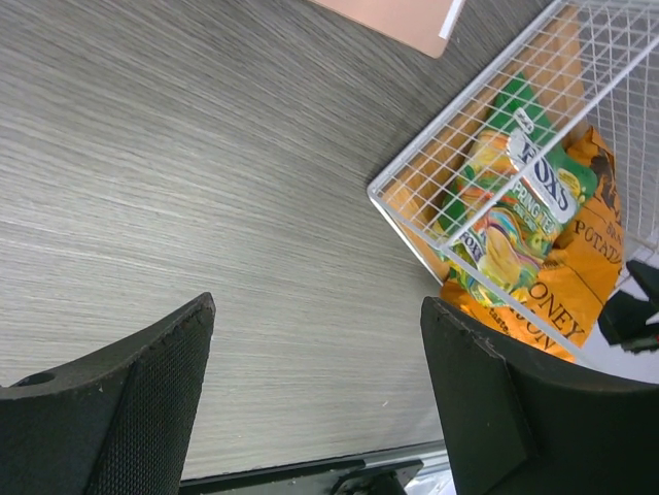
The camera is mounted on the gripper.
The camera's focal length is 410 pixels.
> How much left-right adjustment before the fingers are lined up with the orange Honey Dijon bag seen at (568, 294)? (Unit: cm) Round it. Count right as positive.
20
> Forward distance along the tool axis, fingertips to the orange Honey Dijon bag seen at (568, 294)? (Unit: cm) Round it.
10
